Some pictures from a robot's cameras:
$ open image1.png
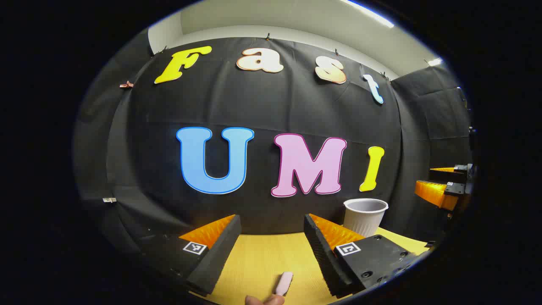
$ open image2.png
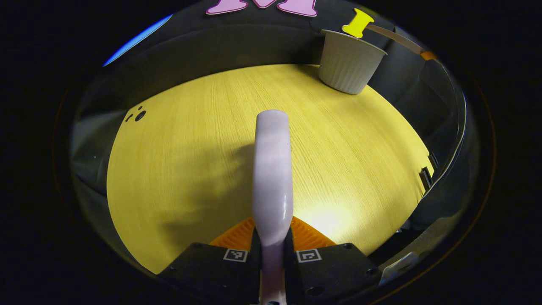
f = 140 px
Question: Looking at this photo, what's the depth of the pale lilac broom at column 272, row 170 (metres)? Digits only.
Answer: 0.115

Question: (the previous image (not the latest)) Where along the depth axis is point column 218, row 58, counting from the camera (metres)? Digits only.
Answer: 0.408

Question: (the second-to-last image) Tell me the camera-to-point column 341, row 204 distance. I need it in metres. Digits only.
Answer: 0.560

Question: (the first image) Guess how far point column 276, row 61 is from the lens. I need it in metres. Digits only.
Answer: 0.448

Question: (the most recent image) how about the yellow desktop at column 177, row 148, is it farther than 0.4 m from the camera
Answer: no

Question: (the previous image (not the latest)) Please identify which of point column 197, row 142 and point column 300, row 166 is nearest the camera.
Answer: point column 197, row 142

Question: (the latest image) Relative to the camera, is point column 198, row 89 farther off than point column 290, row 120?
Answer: yes

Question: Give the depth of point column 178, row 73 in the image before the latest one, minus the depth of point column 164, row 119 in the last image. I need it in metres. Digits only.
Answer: 0.122

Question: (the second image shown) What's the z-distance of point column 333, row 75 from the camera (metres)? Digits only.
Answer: 0.322

